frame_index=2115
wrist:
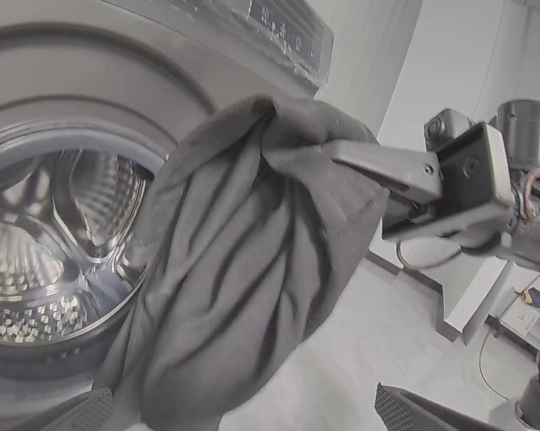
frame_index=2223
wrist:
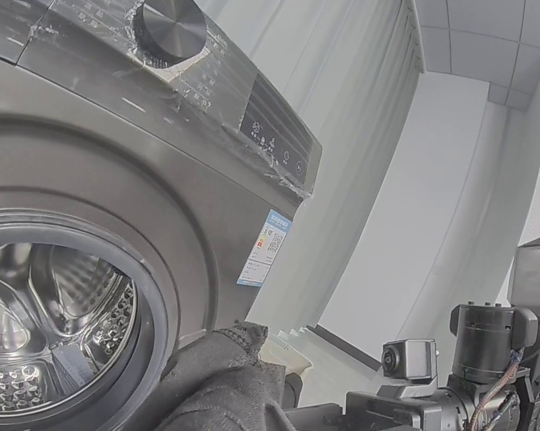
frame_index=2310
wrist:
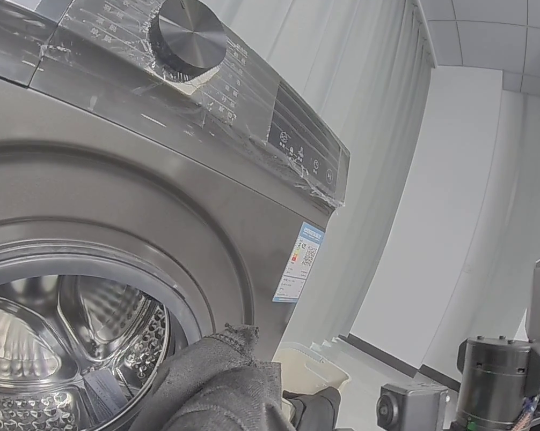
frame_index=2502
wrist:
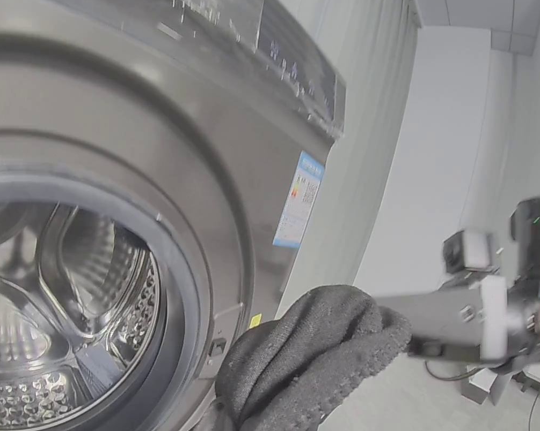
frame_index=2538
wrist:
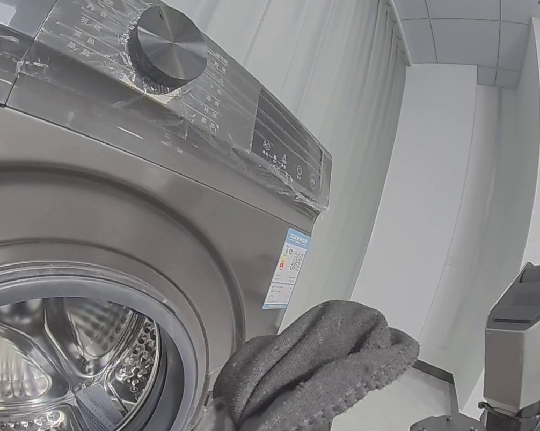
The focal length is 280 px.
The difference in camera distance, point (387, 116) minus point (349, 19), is 78.8 cm.
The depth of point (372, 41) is 190.4 cm.
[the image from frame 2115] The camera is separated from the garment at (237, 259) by 14.0 cm.
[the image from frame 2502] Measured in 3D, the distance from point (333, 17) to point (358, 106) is 55.5 cm.
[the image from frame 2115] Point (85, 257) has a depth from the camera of 52.6 cm.
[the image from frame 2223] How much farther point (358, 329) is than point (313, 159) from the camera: 190.4 cm.
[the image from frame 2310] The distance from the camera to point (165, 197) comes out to 21.7 cm.
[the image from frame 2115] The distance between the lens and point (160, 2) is 18.2 cm.
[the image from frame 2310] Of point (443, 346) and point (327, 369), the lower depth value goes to point (327, 369).
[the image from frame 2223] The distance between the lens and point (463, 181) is 233.0 cm.
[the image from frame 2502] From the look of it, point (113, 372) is 38.5 cm from the camera.
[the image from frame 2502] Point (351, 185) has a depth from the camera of 182.2 cm.
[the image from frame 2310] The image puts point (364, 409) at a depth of 125.1 cm.
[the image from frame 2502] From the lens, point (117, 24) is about 13.9 cm away.
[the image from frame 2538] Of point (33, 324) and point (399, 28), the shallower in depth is point (33, 324).
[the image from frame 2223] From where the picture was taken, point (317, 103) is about 134.2 cm away.
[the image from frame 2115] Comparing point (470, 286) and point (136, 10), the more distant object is point (470, 286).
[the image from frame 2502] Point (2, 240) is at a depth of 30.5 cm.
